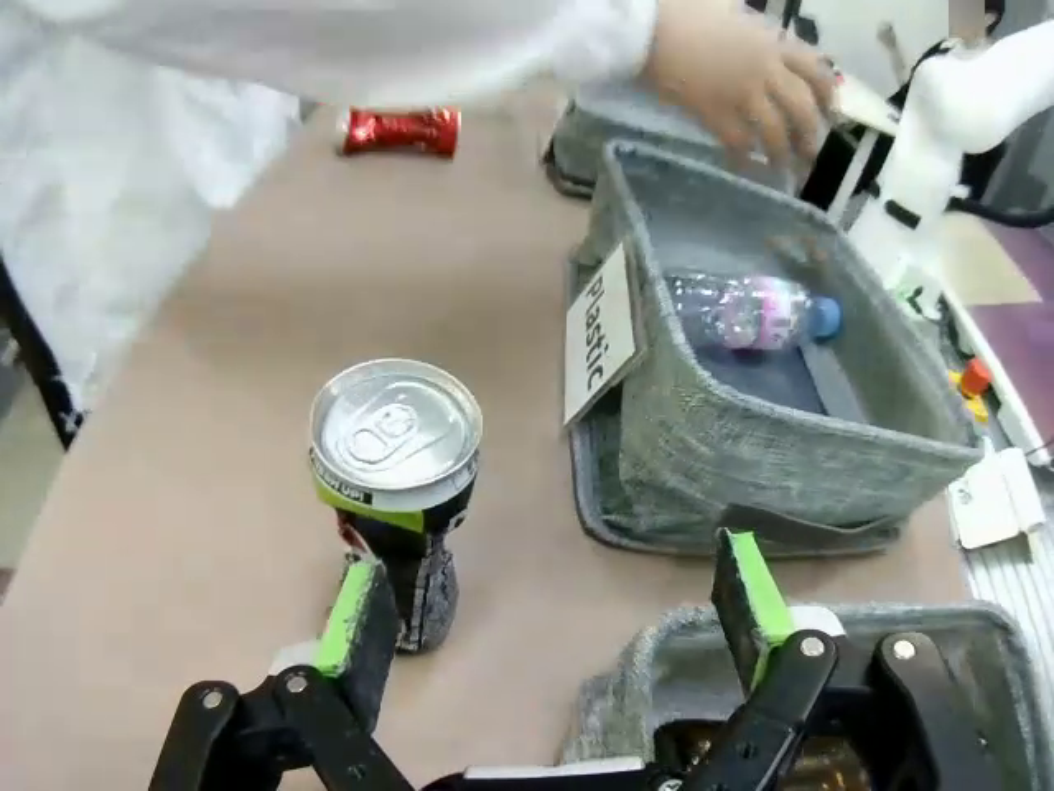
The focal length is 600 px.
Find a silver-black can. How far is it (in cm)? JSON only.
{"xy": [397, 427], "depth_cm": 18.0}
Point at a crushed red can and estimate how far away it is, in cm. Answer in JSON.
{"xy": [430, 131], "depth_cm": 56.0}
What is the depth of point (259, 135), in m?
0.53
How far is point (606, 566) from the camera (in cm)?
30.3
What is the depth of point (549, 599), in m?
0.28
